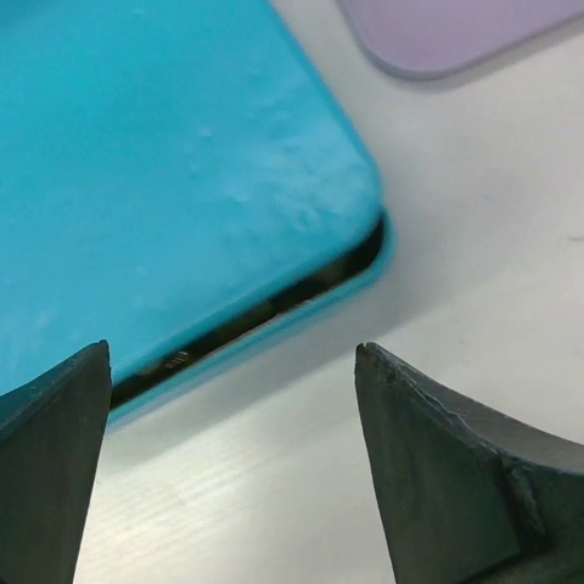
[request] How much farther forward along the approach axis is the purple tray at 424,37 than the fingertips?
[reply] Approx. 0.17 metres.
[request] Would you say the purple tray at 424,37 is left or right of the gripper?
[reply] Pretty sure it's right.
